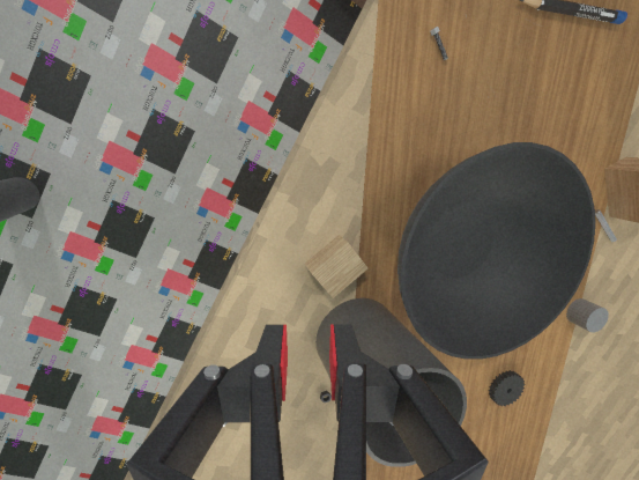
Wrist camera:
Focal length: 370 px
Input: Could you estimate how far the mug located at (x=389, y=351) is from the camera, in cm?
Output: 26.4
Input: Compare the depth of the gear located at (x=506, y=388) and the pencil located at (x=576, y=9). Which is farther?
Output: gear
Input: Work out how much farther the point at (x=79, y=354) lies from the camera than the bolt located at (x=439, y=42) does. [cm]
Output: 86.4
